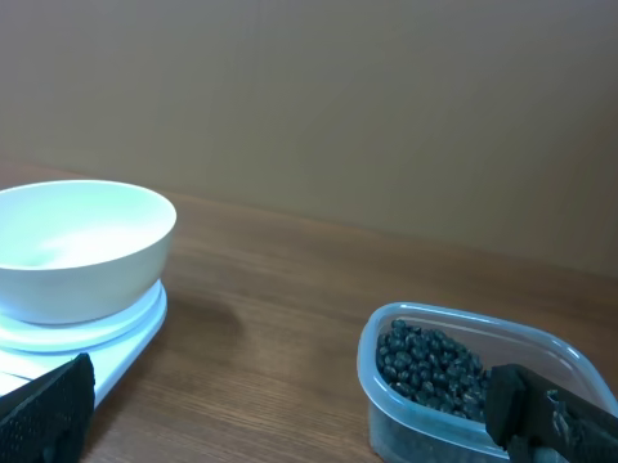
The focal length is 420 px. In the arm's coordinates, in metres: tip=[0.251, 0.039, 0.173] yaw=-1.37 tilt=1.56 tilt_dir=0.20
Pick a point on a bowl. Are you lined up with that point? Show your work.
Bowl: at (59, 247)
Where the gripper would land, going straight down: below the picture
Gap right in the picture ≈ -0.214 m
Gap up in the picture ≈ 0.277 m
Picture right, in the arm's axes = (cos(yaw), sin(yaw)) = (cos(-1.37), sin(-1.37)) = (0.199, -0.980)
Picture up, in the arm's axes = (-sin(yaw), cos(yaw)) = (0.980, 0.199)
Move = gap right * picture right + gap up * picture up = -0.214 * (0.199, -0.980) + 0.277 * (0.980, 0.199) = (0.229, 0.265) m
Target = tip + move = (0.251, 0.039) + (0.229, 0.265) = (0.480, 0.304) m
Distance to move = sqrt(0.229^2 + 0.265^2) = 0.350 m
Lined up (within 0.02 m)? 0.350 >= 0.02, so no
